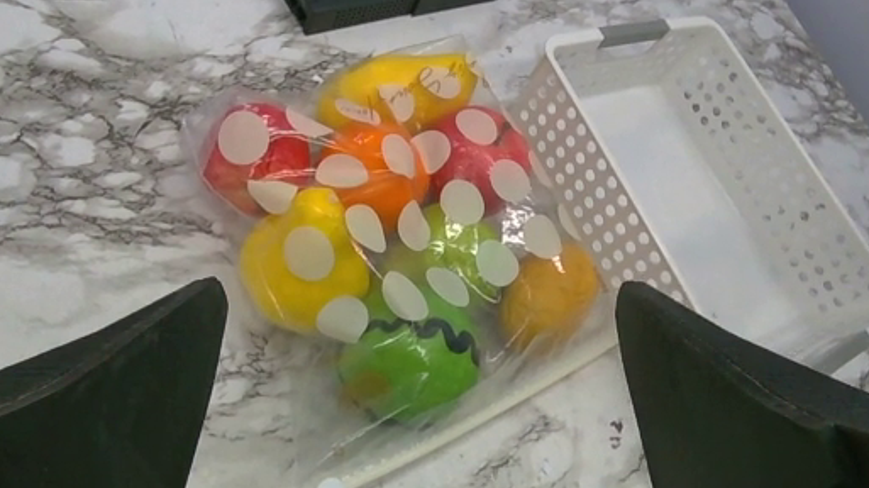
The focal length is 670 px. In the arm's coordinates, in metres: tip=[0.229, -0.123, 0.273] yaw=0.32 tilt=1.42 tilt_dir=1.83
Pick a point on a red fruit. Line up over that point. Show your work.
Red fruit: at (258, 144)
Going straight down, the gripper lands at: (250, 476)
Error right in the image ≈ -0.031 m
Error up in the image ≈ 0.159 m
Image right, in the arm's axes = (cos(yaw), sin(yaw)) = (cos(0.32), sin(0.32)) = (0.949, 0.315)
Image up, in the arm's axes = (-sin(yaw), cos(yaw)) = (-0.315, 0.949)
Move = error right * image right + error up * image up = -0.031 * (0.949, 0.315) + 0.159 * (-0.315, 0.949) = (-0.080, 0.141) m
Target = tip + move = (0.229, -0.123) + (-0.080, 0.141) = (0.149, 0.018) m
Distance to move = sqrt((-0.080)^2 + 0.141^2) = 0.162 m
Lined up before moving (within 0.02 m)? 0.162 >= 0.02, so no
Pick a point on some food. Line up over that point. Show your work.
Food: at (547, 304)
Going straight down, the gripper lands at: (250, 476)
Error right in the image ≈ 0.157 m
Error up in the image ≈ 0.101 m
Image right, in the arm's axes = (cos(yaw), sin(yaw)) = (cos(0.32), sin(0.32)) = (0.949, 0.315)
Image up, in the arm's axes = (-sin(yaw), cos(yaw)) = (-0.315, 0.949)
Move = error right * image right + error up * image up = 0.157 * (0.949, 0.315) + 0.101 * (-0.315, 0.949) = (0.117, 0.145) m
Target = tip + move = (0.229, -0.123) + (0.117, 0.145) = (0.346, 0.022) m
Distance to move = sqrt(0.117^2 + 0.145^2) = 0.186 m
Lined up before moving (within 0.02 m)? 0.186 >= 0.02, so no
